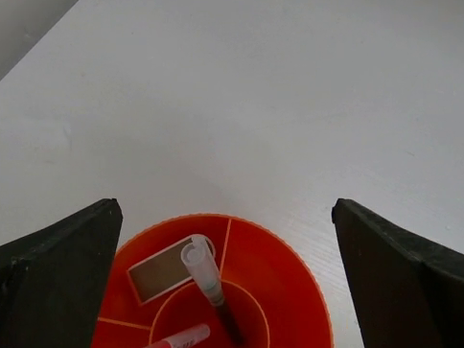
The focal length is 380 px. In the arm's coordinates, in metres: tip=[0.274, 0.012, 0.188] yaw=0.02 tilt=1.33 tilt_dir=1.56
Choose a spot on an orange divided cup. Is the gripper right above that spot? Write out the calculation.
Orange divided cup: at (273, 296)
Where the gripper would land: (214, 259)
Error right in the picture ≈ 0.046 m
Error up in the picture ≈ -0.019 m
Picture right, in the arm's axes = (cos(yaw), sin(yaw)) = (cos(0.02), sin(0.02)) = (1.000, 0.020)
Picture up, in the arm's axes = (-sin(yaw), cos(yaw)) = (-0.020, 1.000)
Move = error right × picture right + error up × picture up = 0.046 × (1.000, 0.020) + (-0.019) × (-0.020, 1.000) = (0.046, -0.018) m
Target = tip + move = (0.274, 0.012) + (0.046, -0.018) = (0.320, -0.006) m
Distance to move = √(0.046² + (-0.018)²) = 0.049 m
Lined up (within 0.02 m)? 0.049 ≥ 0.02, so no
